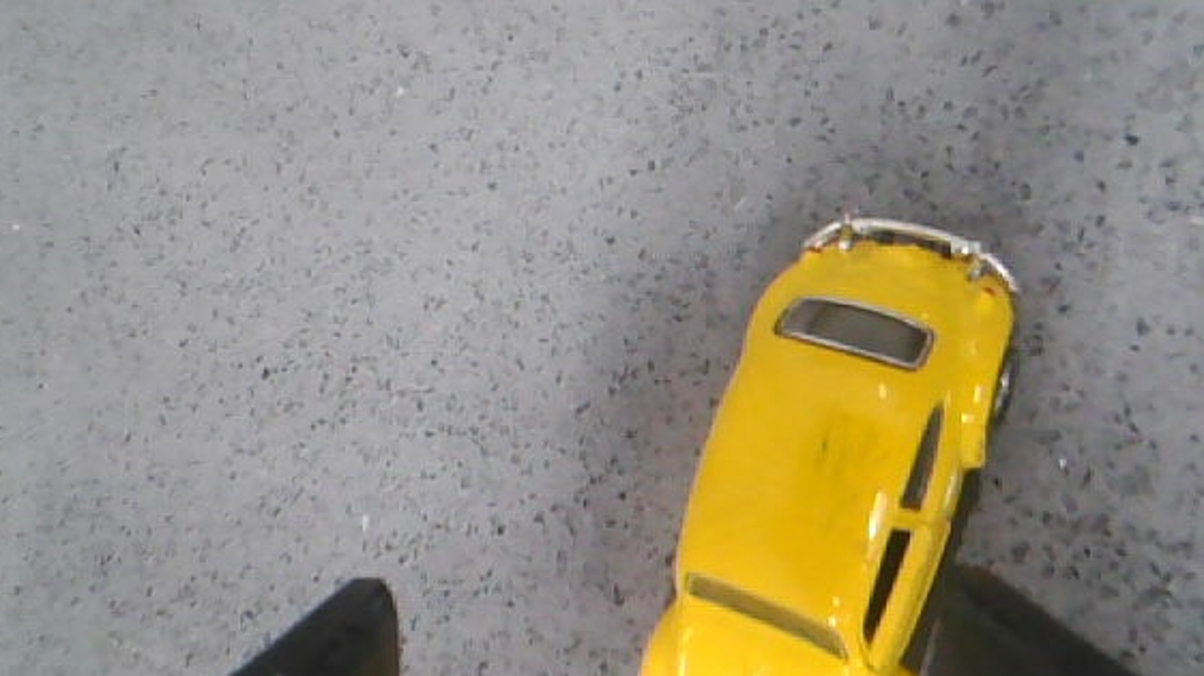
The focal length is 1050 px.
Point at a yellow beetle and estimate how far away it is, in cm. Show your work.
Position in the image: (865, 393)
Edge pixels: (695, 476), (942, 551)
Apparent size = sqrt((942 - 695)^2 + (551 - 476)^2) = 258 px
Real size ≈ 4.4 cm
Depth = focal length * real size / apparent size = 1050 * 4.4 / 258 = 17.9 cm
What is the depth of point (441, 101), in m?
0.26
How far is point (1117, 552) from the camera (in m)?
0.19
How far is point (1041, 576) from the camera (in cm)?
19.1
